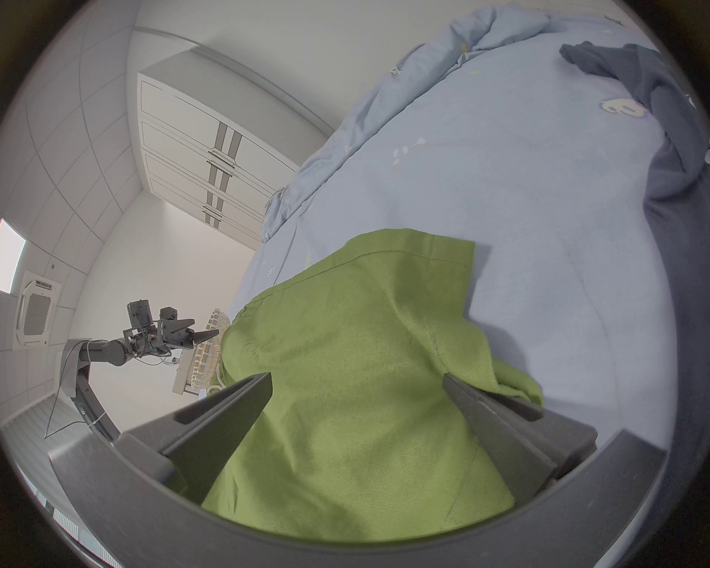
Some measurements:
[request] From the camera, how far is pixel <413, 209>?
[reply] Approximately 14.1 cm
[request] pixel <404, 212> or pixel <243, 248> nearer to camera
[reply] Pixel <404, 212>
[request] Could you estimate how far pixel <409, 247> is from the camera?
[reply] Approximately 11.2 cm
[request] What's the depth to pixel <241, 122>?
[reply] Approximately 83.2 cm
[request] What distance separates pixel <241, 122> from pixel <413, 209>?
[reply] Approximately 135.9 cm
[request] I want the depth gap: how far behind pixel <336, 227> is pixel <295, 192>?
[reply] Approximately 39.9 cm
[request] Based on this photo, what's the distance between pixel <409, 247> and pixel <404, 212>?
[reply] Approximately 5.3 cm
